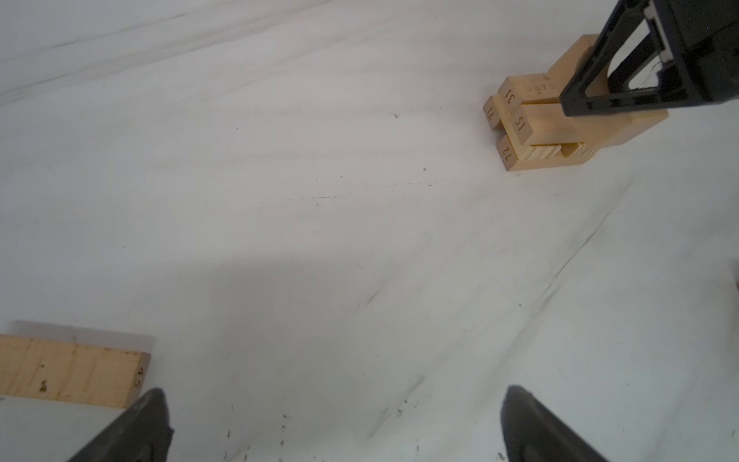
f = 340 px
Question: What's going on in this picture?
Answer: A pale, speckled surface is seen from above, with a wooden piece at the left, a cluster of wooden blocks beside a black mechanical part at the upper right, and dark blurry fingertips at the bottom edge.

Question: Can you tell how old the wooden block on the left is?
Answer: No, its age can't be told from the photo.

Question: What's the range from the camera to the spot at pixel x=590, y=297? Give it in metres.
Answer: About 0.258 metres.

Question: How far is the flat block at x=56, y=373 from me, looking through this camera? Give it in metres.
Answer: About 0.156 metres.

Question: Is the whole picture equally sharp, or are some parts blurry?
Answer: The dark shapes along the bottom edge look blurry, while the surface and its specks are clearer.

